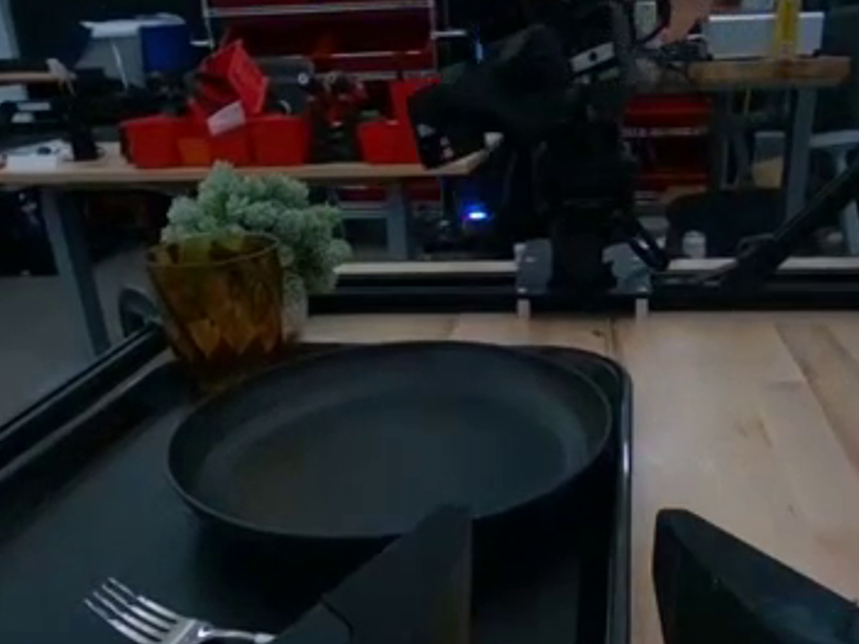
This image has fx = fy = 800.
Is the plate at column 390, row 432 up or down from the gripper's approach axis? Go down.
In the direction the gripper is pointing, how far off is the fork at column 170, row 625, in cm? Approximately 20.1 centimetres.
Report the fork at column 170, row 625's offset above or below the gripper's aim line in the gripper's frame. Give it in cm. Move the gripper 15.3 centimetres down.
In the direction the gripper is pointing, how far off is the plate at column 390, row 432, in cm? Approximately 38.1 centimetres.
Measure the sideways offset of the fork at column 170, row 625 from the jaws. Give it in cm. Looks like 16.0 centimetres to the left.
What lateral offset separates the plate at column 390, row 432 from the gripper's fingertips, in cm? Something like 8.6 centimetres to the left.
